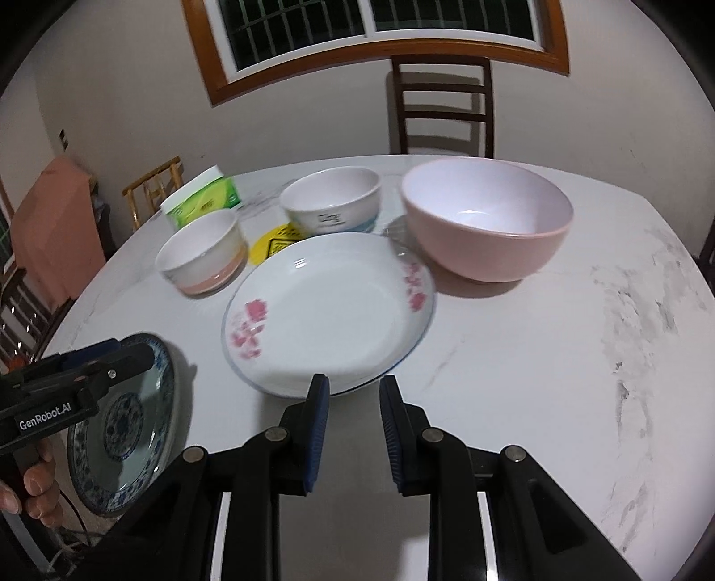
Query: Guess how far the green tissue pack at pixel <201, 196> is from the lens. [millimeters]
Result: 411 mm
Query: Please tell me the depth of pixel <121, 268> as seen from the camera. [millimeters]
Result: 438 mm
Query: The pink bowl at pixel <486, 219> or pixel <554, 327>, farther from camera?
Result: The pink bowl at pixel <486, 219>
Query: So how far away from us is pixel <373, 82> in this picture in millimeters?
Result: 775 mm
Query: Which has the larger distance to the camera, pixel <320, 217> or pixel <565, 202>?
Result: Pixel <320, 217>
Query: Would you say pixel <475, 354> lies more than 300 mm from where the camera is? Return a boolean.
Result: False
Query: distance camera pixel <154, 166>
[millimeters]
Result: 1195 mm
